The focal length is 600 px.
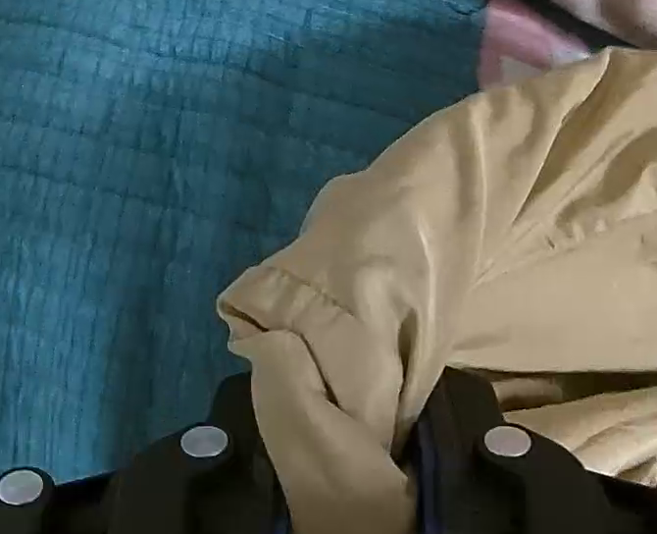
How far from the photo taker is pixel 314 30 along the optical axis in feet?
0.733

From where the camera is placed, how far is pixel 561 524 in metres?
0.065

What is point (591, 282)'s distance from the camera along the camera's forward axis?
14.5 centimetres

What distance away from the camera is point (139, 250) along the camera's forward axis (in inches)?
8.47

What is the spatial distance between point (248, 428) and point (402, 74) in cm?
17.8

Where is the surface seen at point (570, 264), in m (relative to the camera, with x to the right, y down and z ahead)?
(0.060, 0.001, 0.142)

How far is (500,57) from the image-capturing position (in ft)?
0.777

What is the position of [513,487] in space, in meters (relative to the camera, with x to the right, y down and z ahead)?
(0.024, 0.030, 0.074)

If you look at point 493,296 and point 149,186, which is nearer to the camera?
point 493,296

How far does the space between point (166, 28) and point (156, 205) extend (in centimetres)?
6.8

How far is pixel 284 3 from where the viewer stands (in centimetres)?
22.0

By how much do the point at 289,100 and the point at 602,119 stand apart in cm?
12.2

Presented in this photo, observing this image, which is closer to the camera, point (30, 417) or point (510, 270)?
point (510, 270)

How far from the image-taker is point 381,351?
0.096 m

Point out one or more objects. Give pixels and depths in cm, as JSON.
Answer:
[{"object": "tan jacket", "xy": [596, 209], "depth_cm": 14.0}, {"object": "teal quilted bedspread", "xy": [118, 172], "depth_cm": 21.3}]

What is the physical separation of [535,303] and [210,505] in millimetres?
96

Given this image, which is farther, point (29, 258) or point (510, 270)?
point (29, 258)

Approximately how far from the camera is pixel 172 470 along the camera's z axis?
0.254 ft
